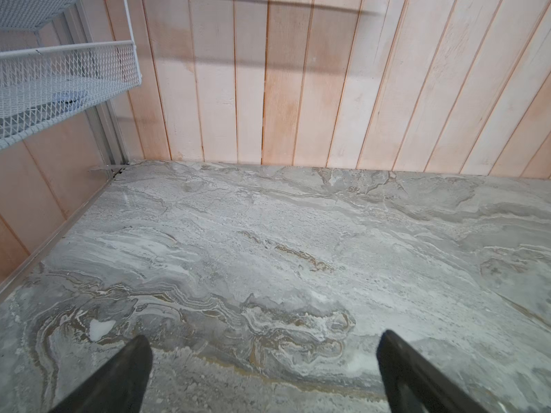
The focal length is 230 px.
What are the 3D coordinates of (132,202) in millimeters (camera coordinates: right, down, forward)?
(-211, -5, 328)

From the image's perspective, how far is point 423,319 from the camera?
0.228 meters

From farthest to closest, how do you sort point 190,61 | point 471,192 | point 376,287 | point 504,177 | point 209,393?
1. point 504,177
2. point 471,192
3. point 190,61
4. point 376,287
5. point 209,393

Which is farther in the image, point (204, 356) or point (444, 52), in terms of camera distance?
point (444, 52)

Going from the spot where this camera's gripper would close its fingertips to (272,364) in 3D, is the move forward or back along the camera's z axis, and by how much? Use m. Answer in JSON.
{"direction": "forward", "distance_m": 0.092}

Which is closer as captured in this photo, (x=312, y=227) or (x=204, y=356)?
(x=204, y=356)

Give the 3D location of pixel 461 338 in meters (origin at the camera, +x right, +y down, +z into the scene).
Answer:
(0.169, 0.113, 0.217)

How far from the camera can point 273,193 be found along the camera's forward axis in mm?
374

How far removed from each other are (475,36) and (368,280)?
16.56 inches

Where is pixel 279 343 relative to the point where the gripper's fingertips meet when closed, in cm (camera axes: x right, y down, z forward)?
(0.9, 5.8, 10.5)

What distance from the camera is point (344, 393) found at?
0.174 metres

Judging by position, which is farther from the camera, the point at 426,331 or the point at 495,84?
the point at 495,84

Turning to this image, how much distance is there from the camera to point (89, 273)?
232mm

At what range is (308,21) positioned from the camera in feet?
1.221

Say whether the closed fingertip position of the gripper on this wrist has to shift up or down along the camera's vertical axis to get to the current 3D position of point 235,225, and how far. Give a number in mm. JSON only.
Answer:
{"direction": "up", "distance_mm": 29}

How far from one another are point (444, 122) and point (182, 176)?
1.633ft

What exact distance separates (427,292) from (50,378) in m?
0.345

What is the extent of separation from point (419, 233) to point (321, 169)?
19.2 cm

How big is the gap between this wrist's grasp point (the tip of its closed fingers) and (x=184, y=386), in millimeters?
121

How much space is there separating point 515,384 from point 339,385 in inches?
5.66

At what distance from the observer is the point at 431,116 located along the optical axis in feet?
1.507

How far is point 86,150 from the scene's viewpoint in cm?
38.9

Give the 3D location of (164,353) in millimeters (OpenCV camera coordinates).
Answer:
(-91, 113, 182)

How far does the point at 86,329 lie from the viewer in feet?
0.622

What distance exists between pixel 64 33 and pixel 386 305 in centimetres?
53.4

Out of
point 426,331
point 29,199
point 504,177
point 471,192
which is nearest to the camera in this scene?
point 426,331

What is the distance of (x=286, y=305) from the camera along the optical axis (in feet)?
0.740
